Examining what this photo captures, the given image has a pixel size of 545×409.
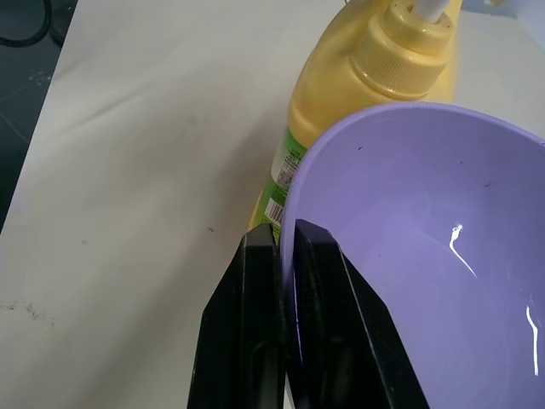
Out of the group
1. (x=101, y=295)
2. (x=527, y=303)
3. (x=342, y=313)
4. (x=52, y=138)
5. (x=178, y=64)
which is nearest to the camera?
(x=342, y=313)

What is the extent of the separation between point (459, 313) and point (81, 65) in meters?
0.330

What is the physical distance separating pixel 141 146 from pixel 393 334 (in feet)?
0.783

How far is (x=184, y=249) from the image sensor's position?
0.220 m

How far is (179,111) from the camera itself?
0.932 ft

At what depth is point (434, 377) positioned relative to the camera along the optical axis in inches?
4.91

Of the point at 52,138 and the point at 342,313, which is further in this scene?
the point at 52,138

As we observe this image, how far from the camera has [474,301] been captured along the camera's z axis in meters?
0.142

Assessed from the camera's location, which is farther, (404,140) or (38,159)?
(38,159)

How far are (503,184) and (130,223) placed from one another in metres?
0.207

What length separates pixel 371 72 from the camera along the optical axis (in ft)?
0.389

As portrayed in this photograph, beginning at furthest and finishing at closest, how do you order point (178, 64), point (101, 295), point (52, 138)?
point (178, 64) → point (52, 138) → point (101, 295)

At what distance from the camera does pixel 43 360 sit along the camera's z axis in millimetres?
171

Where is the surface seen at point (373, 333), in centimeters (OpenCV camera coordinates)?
(1.9, 2.3, 6.1)

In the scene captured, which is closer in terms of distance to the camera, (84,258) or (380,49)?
(380,49)

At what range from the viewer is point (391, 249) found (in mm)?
143

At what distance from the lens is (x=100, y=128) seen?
0.257m

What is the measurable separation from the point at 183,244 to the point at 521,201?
183mm

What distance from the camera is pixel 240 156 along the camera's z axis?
27.1cm

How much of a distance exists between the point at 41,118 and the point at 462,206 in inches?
11.21

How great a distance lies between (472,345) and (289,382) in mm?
103

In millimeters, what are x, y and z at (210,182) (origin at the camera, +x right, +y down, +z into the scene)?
(-43, -16, 252)

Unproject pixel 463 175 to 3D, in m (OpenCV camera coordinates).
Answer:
(0.082, -0.012, 0.140)
